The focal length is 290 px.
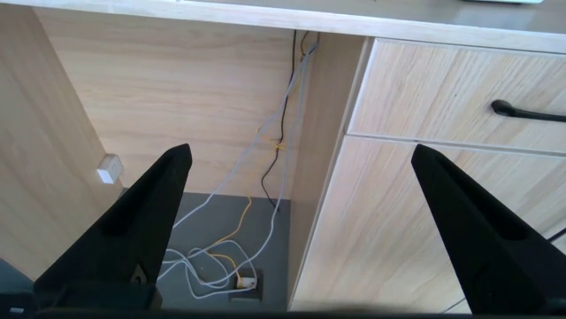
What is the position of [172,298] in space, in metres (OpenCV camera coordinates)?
(-0.404, 0.482, 1.074)

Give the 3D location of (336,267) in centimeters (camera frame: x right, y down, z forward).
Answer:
(11.9, 22.5, 65.6)

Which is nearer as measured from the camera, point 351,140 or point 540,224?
point 351,140

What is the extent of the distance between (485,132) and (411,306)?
65.1cm

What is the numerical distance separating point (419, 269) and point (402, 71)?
1.630ft

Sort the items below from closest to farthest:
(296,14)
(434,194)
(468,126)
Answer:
(434,194) < (296,14) < (468,126)

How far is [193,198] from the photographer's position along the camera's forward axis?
1.331 m

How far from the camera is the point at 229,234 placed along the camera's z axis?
122.9cm

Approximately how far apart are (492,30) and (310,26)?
151 millimetres

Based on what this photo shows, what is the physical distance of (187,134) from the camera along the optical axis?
1.110m

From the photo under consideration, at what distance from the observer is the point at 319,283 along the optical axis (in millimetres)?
737

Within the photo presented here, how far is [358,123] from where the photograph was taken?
35.0cm

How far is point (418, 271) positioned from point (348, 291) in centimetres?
20.6

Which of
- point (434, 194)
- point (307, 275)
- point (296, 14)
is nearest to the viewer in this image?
point (434, 194)

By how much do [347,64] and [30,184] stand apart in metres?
0.955

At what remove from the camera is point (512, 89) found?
287 mm

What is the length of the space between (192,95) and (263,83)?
24.8 cm

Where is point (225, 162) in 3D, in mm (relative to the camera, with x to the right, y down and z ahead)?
(-235, -14, 1205)

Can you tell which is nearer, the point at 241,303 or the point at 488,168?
the point at 488,168

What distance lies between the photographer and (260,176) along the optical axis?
1.253 m

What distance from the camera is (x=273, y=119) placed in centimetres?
103.1

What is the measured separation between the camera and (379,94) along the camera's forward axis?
0.308 metres

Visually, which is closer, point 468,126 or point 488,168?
point 468,126
